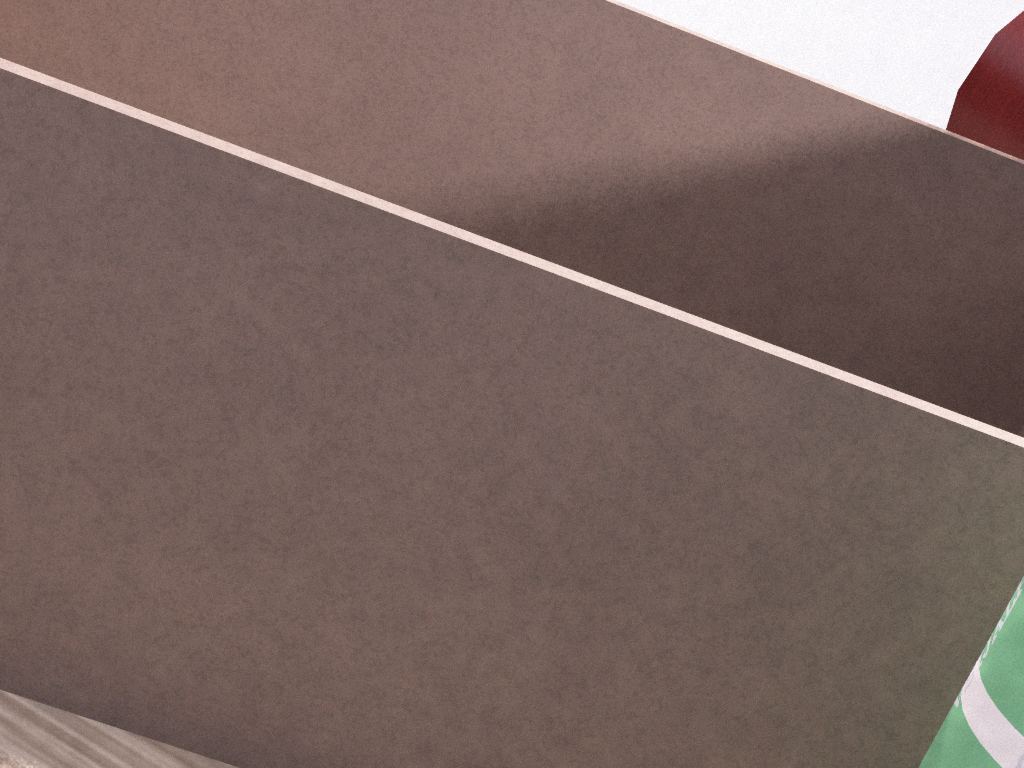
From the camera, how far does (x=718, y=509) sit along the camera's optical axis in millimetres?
403

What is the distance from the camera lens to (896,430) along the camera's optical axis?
396mm

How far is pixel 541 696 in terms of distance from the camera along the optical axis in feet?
1.373

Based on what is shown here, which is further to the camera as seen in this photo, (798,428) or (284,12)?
(284,12)

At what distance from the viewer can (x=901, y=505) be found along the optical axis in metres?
0.402

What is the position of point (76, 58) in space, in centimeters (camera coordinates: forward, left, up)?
(62.8, 12.8, 9.6)

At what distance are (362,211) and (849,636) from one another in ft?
0.415

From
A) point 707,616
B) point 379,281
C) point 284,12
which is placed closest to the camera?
point 379,281

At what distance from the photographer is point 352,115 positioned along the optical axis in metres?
0.635

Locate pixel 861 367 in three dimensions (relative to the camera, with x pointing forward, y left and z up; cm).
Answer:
(66.7, -10.9, 0.5)

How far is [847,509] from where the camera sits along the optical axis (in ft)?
1.321

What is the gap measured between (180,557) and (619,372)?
9.1cm

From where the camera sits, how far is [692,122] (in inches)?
25.04

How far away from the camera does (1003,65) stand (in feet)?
2.382

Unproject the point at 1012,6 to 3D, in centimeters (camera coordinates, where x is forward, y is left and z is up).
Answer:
(359.4, -84.4, 63.7)

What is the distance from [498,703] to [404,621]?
26 millimetres

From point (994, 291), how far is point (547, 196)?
0.141 m

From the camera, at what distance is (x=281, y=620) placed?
41.2 cm

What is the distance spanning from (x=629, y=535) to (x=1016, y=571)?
7.5 cm

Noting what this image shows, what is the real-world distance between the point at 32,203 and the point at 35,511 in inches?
2.41

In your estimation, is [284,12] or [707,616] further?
[284,12]

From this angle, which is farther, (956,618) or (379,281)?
(956,618)

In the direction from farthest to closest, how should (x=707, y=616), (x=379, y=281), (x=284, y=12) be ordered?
(x=284, y=12), (x=707, y=616), (x=379, y=281)
